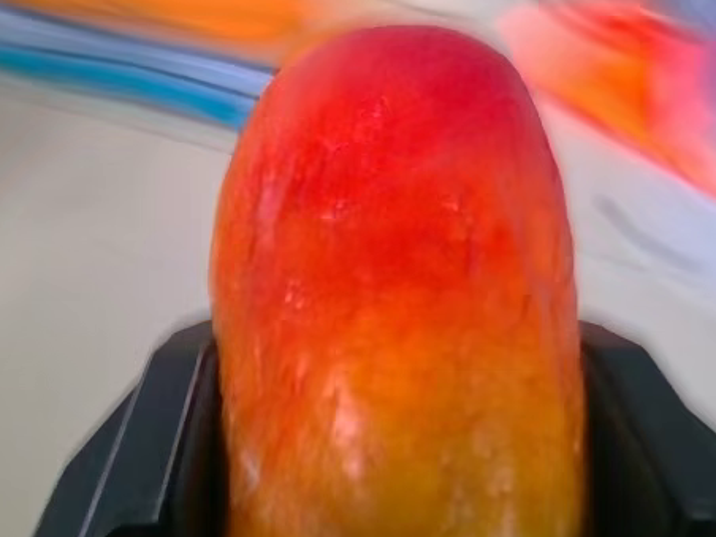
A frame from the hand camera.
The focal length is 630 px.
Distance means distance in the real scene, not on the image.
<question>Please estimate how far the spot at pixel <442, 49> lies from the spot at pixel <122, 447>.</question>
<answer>6 cm.</answer>
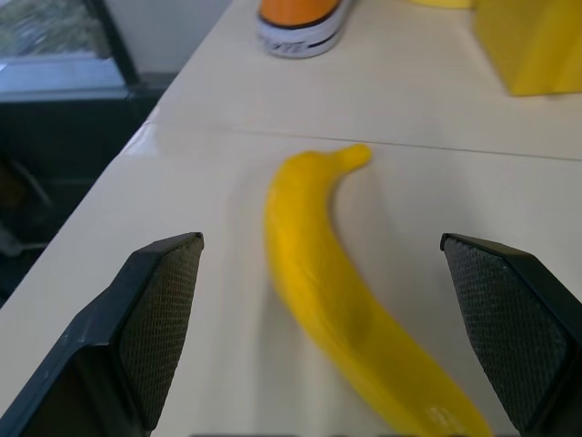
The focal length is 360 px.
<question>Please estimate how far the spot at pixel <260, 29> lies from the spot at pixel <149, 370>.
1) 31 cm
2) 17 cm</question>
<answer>1</answer>
